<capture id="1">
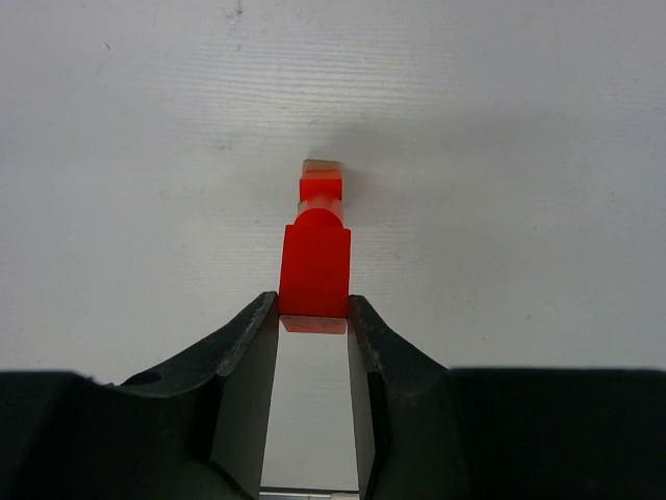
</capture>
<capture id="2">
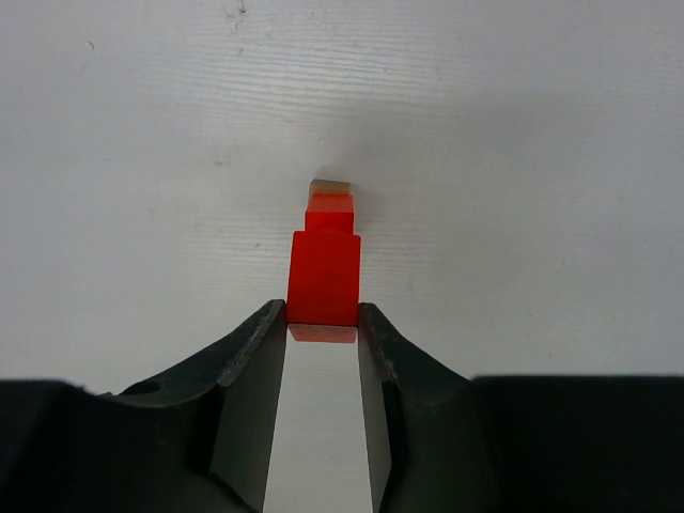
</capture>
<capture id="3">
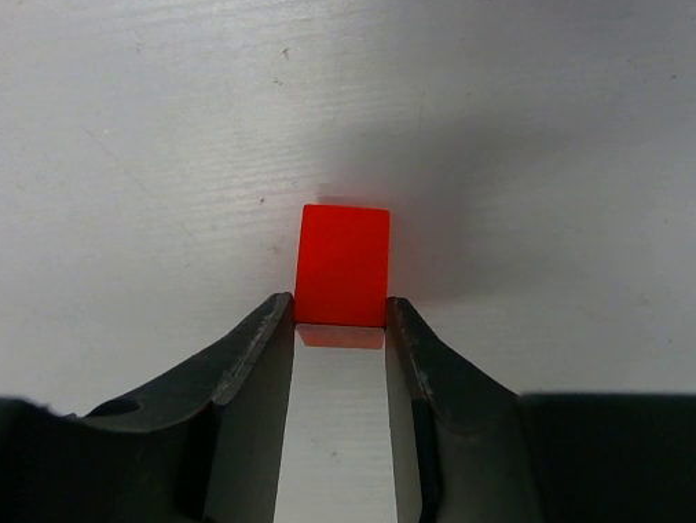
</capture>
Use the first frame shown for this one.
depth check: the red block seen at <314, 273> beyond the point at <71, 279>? No
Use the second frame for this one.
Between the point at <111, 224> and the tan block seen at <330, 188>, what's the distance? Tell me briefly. Around 157 mm.
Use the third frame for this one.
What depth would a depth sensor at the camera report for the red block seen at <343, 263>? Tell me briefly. Somewhere near 149 mm.
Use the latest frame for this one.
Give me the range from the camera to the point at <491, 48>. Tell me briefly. It's 138 mm away.
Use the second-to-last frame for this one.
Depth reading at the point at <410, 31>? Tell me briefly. I'd estimate 242 mm.
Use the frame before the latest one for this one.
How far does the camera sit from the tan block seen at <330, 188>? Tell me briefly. 264 mm.
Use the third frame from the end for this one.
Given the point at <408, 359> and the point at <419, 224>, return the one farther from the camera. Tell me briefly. The point at <419, 224> lies farther out.
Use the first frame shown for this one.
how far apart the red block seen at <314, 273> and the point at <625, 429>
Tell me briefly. I get 121 mm.
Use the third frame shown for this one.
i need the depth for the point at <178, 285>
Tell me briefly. I'd estimate 181 mm.
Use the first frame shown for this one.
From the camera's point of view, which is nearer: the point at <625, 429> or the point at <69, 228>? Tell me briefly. Should be the point at <625, 429>.
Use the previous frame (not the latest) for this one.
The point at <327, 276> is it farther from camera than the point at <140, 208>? No
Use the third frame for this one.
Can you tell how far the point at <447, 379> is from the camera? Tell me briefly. It's roughly 87 mm from the lens.
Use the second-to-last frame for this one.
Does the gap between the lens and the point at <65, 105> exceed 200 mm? Yes
